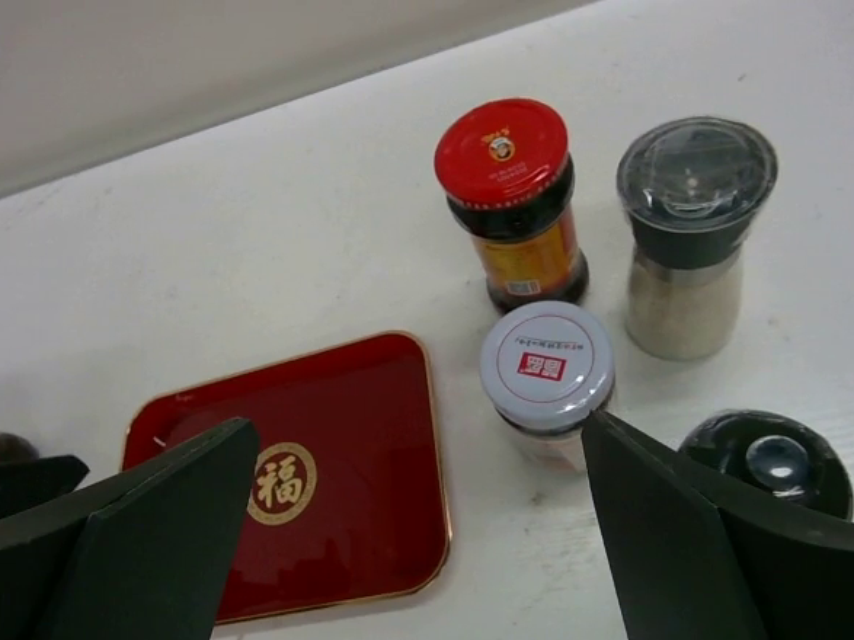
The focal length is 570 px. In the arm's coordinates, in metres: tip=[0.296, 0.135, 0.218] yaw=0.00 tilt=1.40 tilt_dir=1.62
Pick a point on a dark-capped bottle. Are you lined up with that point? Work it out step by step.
Dark-capped bottle: pixel (768, 463)
Spot straight below the gripper: (548, 560)
Error right in the picture: about 0.096 m
Error up in the picture: about 0.005 m
Picture right, in the arm's axes = (cos(yaw), sin(yaw)) = (cos(0.00), sin(0.00)) = (1.000, 0.000)
Picture up, in the arm's axes = (-sin(yaw), cos(yaw)) = (0.000, 1.000)
Move = error right * picture right + error up * picture up = 0.096 * (1.000, 0.000) + 0.005 * (0.000, 1.000) = (0.096, 0.005) m
Goal = tip + move = (0.296, 0.135) + (0.096, 0.005) = (0.392, 0.140) m
Distance to move = sqrt(0.096^2 + 0.005^2) = 0.096 m
Lined up (within 0.02 m)? 0.096 >= 0.02, so no
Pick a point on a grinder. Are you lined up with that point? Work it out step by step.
Grinder: pixel (693, 240)
Spot straight below the gripper: (548, 560)
Error right in the picture: about 0.093 m
Error up in the picture: about 0.099 m
Picture right, in the arm's axes = (cos(yaw), sin(yaw)) = (cos(0.00), sin(0.00)) = (1.000, 0.000)
Picture up, in the arm's axes = (-sin(yaw), cos(yaw)) = (0.000, 1.000)
Move = error right * picture right + error up * picture up = 0.093 * (1.000, 0.000) + 0.099 * (0.000, 1.000) = (0.093, 0.099) m
Goal = tip + move = (0.296, 0.135) + (0.093, 0.099) = (0.389, 0.234) m
Distance to move = sqrt(0.093^2 + 0.099^2) = 0.136 m
Lined up (within 0.02 m)? 0.136 >= 0.02, so no
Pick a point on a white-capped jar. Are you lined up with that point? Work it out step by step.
White-capped jar: pixel (547, 381)
Spot straight below the gripper: (548, 560)
Error right in the picture: about 0.023 m
Error up in the picture: about 0.059 m
Picture right, in the arm's axes = (cos(yaw), sin(yaw)) = (cos(0.00), sin(0.00)) = (1.000, 0.000)
Picture up, in the arm's axes = (-sin(yaw), cos(yaw)) = (0.000, 1.000)
Move = error right * picture right + error up * picture up = 0.023 * (1.000, 0.000) + 0.059 * (0.000, 1.000) = (0.023, 0.059) m
Goal = tip + move = (0.296, 0.135) + (0.023, 0.059) = (0.319, 0.194) m
Distance to move = sqrt(0.023^2 + 0.059^2) = 0.063 m
Lined up (within 0.02 m)? 0.063 >= 0.02, so no
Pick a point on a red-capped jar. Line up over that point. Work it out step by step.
Red-capped jar: pixel (504, 204)
Spot straight below the gripper: (548, 560)
Error right in the picture: about 0.017 m, after correcting for the viewing angle (in raw pixels, the point is left of the landing spot)
Error up in the picture: about 0.135 m
Picture right, in the arm's axes = (cos(yaw), sin(yaw)) = (cos(0.00), sin(0.00)) = (1.000, 0.000)
Picture up, in the arm's axes = (-sin(yaw), cos(yaw)) = (0.000, 1.000)
Move = error right * picture right + error up * picture up = 0.017 * (1.000, 0.000) + 0.135 * (0.000, 1.000) = (0.017, 0.135) m
Goal = tip + move = (0.296, 0.135) + (0.017, 0.135) = (0.313, 0.270) m
Distance to move = sqrt(0.017^2 + 0.135^2) = 0.136 m
Lined up to begin with (within 0.02 m)? 0.136 >= 0.02, so no
